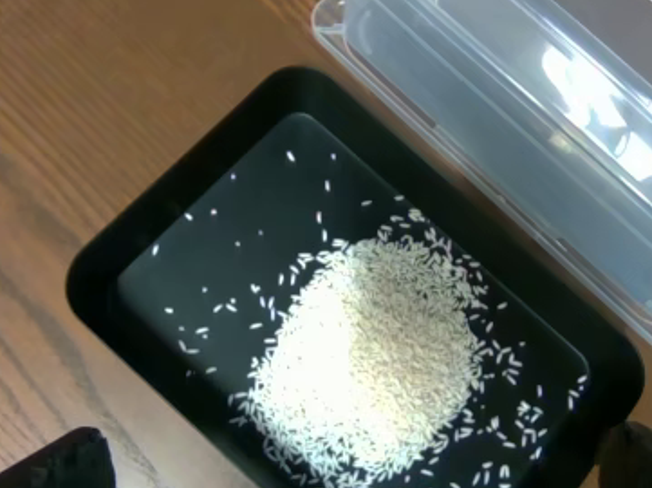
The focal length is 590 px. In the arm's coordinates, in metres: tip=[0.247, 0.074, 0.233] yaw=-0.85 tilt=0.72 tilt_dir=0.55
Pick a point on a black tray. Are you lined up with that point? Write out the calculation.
Black tray: at (226, 250)
Where the gripper would land if lowered straight down: (286, 415)
Offset right in the picture: about -0.038 m
Offset up in the picture: about 0.093 m
Picture right, in the arm's axes = (cos(yaw), sin(yaw)) = (cos(-0.85), sin(-0.85)) = (0.660, -0.751)
Picture up, in the arm's axes = (-sin(yaw), cos(yaw)) = (0.751, 0.660)
Move = offset right * picture right + offset up * picture up = -0.038 * (0.660, -0.751) + 0.093 * (0.751, 0.660) = (0.045, 0.090) m
Goal = tip + move = (0.247, 0.074) + (0.045, 0.090) = (0.292, 0.164) m
Length of the move = sqrt(0.045^2 + 0.090^2) = 0.101 m
Lined up (within 0.02 m)? 0.101 >= 0.02, so no
